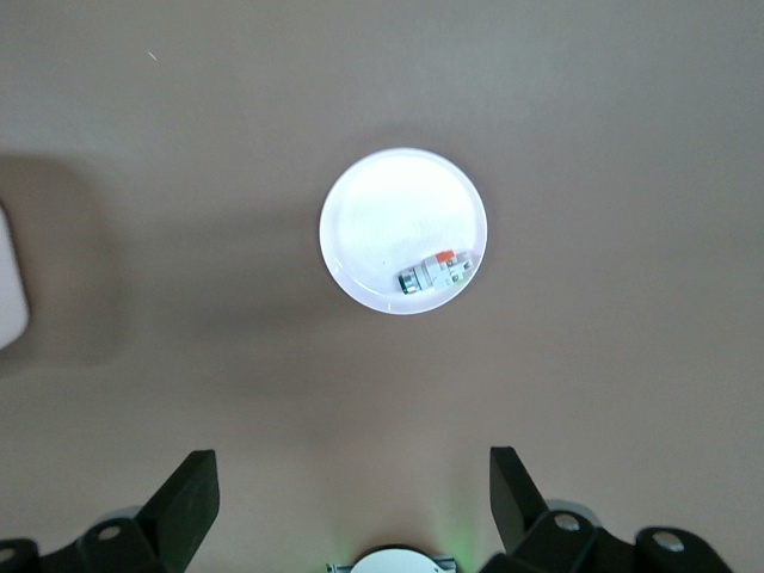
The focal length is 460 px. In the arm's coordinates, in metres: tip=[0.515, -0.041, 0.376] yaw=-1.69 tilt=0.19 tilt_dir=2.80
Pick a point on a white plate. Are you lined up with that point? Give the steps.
White plate: pixel (404, 205)
Spot straight below the gripper: (385, 241)
Error right in the picture ≈ 0.020 m
Error up in the picture ≈ 0.040 m
Picture right, in the arm's axes = (cos(yaw), sin(yaw)) = (cos(-1.69), sin(-1.69)) = (-0.119, -0.993)
Picture up, in the arm's axes = (-sin(yaw), cos(yaw)) = (0.993, -0.119)
Move = error right × picture right + error up × picture up = 0.020 × (-0.119, -0.993) + 0.040 × (0.993, -0.119) = (0.037, -0.025) m
New position = tip + move = (0.515, -0.041) + (0.037, -0.025) = (0.552, -0.066) m
Distance to move = √(0.037² + (-0.025)²) = 0.045 m
Lined up (within 0.02 m)? 0.045 ≥ 0.02, so no
